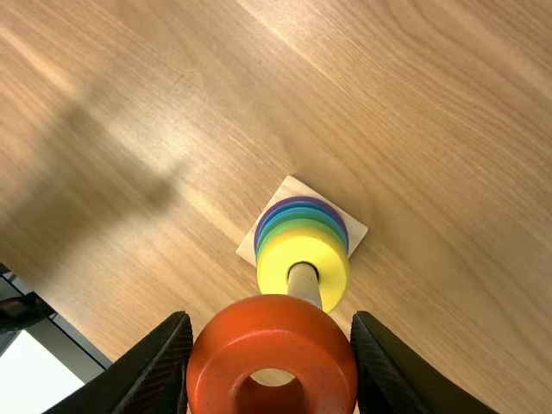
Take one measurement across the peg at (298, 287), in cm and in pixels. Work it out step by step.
True size: about 1.5 cm
Opposite edges: (287, 289), (318, 284)
Apparent size = sqrt((318 - 287)^2 + (289 - 284)^2) = 31 px
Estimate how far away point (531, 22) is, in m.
0.281
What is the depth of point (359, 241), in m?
0.287
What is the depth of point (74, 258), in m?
0.326
